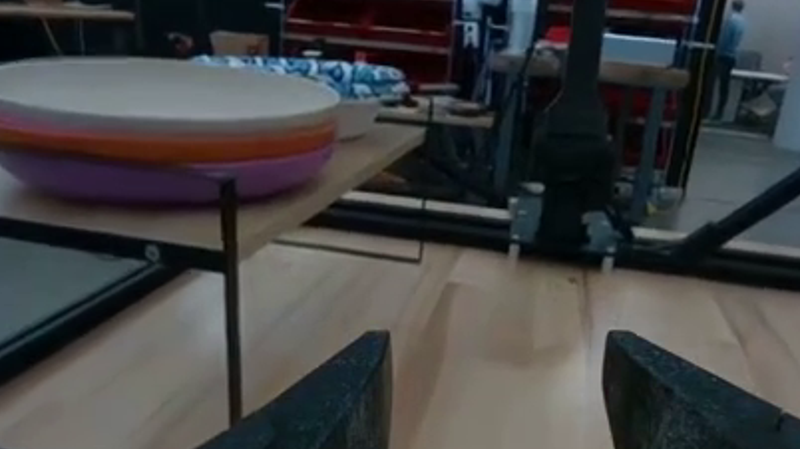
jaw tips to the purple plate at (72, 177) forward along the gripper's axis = 19.9 cm
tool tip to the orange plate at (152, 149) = 24.8 cm
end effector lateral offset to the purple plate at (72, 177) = Left by 18.9 cm
